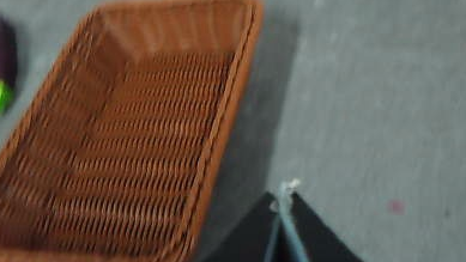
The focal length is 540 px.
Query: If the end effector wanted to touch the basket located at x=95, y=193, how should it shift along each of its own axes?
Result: left 167 mm, down 175 mm, forward 305 mm
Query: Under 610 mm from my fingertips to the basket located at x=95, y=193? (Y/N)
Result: Y
